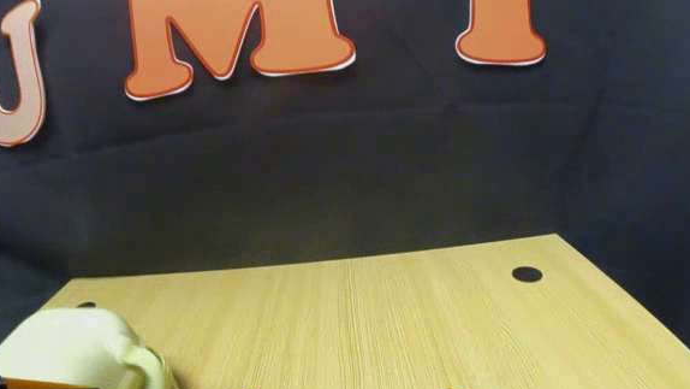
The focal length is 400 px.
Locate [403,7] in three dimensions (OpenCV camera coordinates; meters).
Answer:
(0.082, -0.305, 0.491)

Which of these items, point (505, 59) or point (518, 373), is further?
point (505, 59)

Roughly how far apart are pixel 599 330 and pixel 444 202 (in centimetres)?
34.8

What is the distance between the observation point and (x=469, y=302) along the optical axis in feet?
1.75

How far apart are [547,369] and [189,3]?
2.399ft

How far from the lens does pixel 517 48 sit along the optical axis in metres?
0.52

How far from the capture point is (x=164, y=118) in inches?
21.67

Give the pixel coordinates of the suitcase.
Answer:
(85, 360)

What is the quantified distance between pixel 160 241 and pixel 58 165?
0.26m

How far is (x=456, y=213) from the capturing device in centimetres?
65.6

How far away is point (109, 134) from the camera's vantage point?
0.55 metres

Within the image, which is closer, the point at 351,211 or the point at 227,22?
the point at 227,22

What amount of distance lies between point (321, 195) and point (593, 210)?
53.0 centimetres

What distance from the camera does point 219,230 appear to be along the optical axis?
0.65 metres

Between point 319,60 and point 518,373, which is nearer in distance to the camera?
point 518,373

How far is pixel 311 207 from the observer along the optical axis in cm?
64.0

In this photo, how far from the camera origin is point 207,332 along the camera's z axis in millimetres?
522

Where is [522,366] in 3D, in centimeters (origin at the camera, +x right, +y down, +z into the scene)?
(21.6, 22.9, 38.7)
